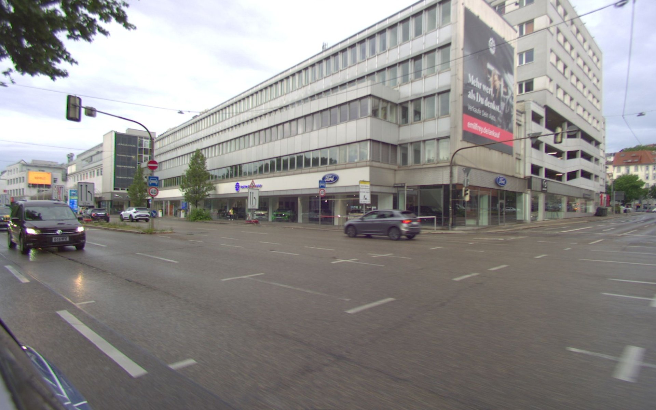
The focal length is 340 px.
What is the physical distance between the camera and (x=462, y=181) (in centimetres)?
2555

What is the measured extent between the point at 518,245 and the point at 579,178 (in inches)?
1774

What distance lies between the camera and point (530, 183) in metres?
34.7

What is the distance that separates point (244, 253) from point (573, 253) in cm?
1081

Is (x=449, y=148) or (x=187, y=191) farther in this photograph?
(x=187, y=191)

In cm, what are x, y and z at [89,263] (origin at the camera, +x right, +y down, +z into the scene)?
(-630, 158, 921)

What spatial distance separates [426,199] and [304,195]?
1166 centimetres

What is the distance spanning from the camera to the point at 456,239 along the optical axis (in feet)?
54.9

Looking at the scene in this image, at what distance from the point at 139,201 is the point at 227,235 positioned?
190ft

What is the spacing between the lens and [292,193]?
3501 cm

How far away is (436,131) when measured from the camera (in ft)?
88.4

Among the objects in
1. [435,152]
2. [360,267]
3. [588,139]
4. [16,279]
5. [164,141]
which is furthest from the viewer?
[164,141]

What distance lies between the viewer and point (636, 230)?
24.0 metres

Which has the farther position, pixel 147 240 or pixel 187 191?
pixel 187 191

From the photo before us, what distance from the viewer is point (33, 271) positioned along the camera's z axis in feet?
26.3

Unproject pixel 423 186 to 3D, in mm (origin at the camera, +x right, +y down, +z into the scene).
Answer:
(8017, -1325, 27165)

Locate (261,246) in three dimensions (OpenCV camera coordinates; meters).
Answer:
(-2.36, 1.62, 13.23)

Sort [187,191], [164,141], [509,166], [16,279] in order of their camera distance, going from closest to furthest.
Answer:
[16,279]
[509,166]
[187,191]
[164,141]

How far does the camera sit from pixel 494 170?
29.9 metres

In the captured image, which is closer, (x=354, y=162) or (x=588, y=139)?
(x=354, y=162)

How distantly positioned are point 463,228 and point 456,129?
727 centimetres

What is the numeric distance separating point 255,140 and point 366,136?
63.6 ft

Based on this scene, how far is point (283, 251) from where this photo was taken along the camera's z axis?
11.6m
